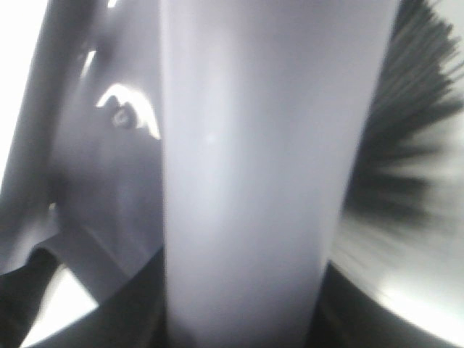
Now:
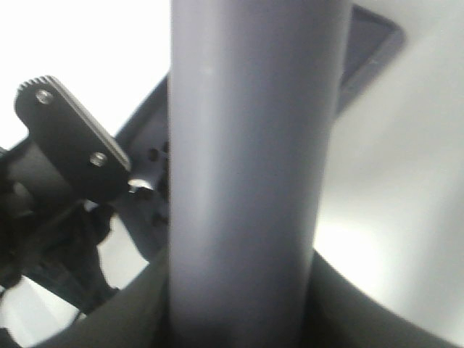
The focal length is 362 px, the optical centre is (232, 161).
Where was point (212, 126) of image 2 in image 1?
moved
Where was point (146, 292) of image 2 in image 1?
on the gripper
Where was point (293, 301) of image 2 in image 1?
on the gripper
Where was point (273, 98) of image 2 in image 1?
moved
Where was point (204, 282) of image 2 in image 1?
moved
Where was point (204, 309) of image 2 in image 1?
moved
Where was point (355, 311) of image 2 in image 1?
on the gripper
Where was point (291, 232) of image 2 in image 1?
moved
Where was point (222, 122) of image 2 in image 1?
moved
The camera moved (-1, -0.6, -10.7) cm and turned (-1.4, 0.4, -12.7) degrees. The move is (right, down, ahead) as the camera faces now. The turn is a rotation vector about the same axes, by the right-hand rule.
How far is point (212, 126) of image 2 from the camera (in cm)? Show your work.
Match in image 1: it moved, so can't triangulate
Depth ~ 6.3 cm
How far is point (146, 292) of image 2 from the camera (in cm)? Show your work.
Match in image 1: it moves with the camera, so can't triangulate
Depth ~ 7.9 cm
